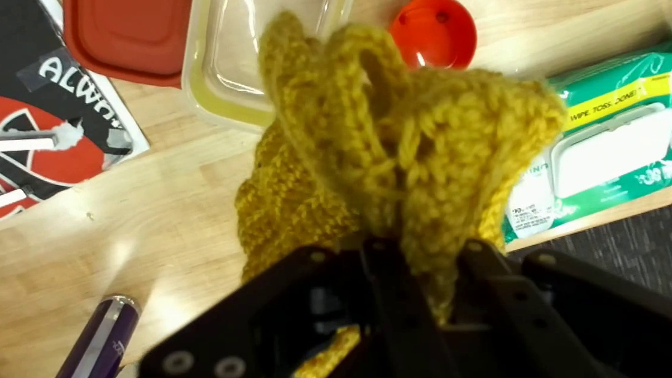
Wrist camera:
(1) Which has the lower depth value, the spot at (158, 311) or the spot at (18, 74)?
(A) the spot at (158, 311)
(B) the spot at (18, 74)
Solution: (B)
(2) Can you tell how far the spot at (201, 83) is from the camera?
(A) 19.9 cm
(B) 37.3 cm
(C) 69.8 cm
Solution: (B)
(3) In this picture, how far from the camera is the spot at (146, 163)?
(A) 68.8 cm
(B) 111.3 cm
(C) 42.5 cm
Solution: (C)
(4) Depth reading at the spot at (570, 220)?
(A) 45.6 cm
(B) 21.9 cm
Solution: (A)
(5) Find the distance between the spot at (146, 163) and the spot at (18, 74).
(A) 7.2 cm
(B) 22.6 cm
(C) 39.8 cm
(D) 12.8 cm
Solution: (D)
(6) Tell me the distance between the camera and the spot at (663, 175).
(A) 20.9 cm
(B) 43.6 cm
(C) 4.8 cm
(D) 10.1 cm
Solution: (B)
